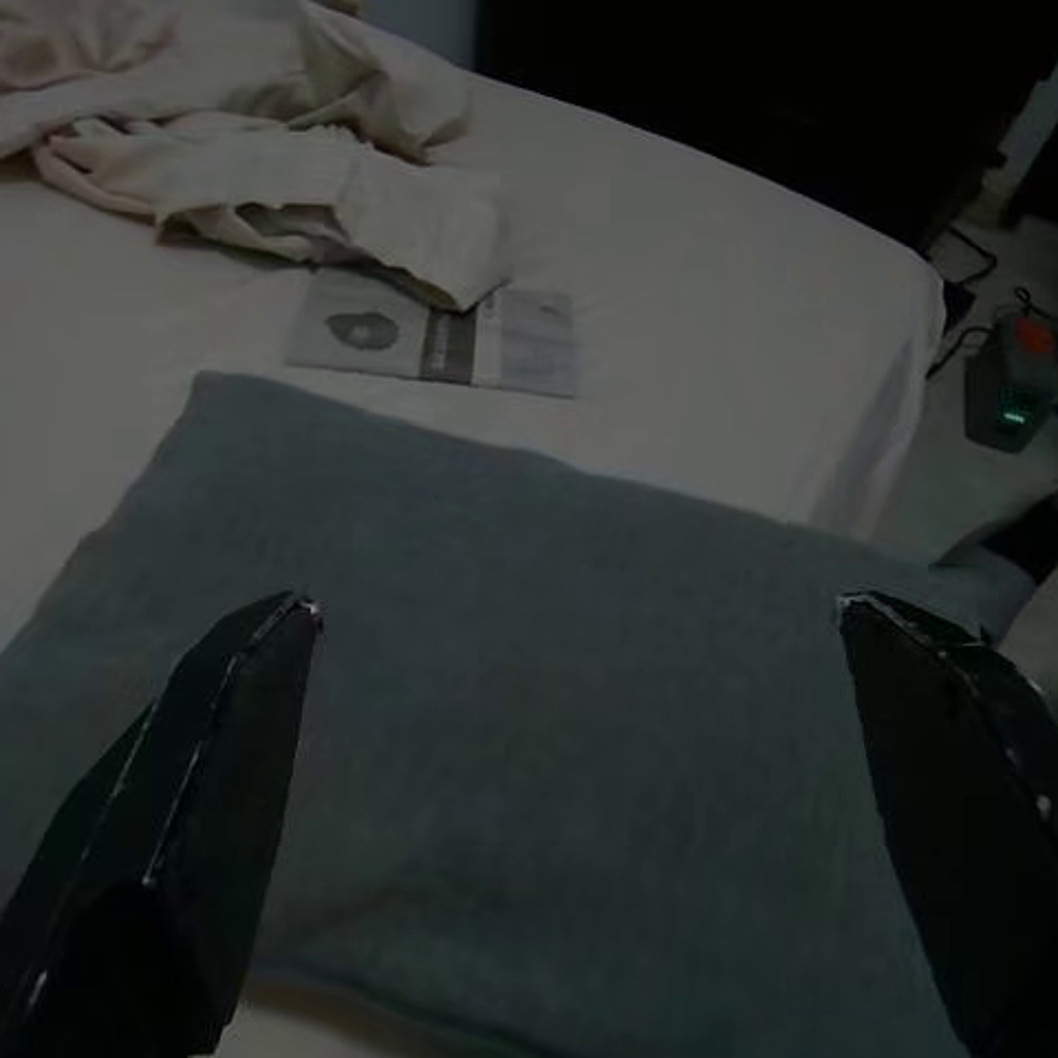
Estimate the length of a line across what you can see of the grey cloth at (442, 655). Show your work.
True size ≈ 21.6 cm
Edges: (374, 1002), (483, 448)
Size in pixels = sqrt((483 - 374)^2 + (1002 - 448)^2) = 565 px
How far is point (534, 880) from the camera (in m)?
0.28
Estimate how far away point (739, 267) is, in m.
0.83
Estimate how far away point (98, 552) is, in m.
0.34
